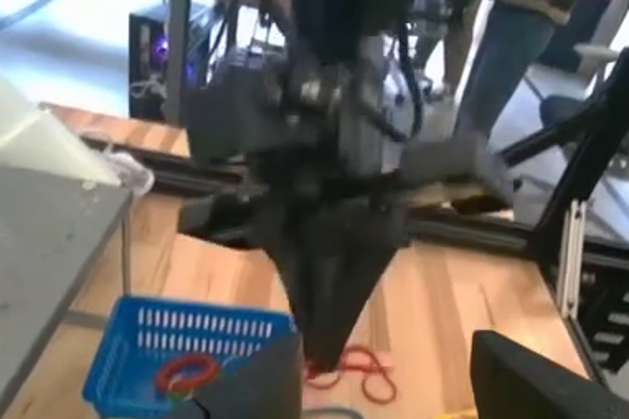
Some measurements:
[INFO] forward gap from fingertips along the gripper's pointing direction to the blue bin located at (160, 329) (millimetres): 329
[INFO] lateral correction for the blue bin located at (160, 329): left
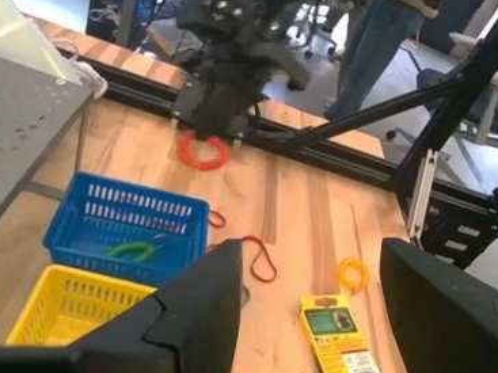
[INFO] forward gap from fingertips along the gripper's pointing direction to the yellow basket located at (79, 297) (millimetres): 242
[INFO] lateral correction for the blue bin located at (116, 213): left
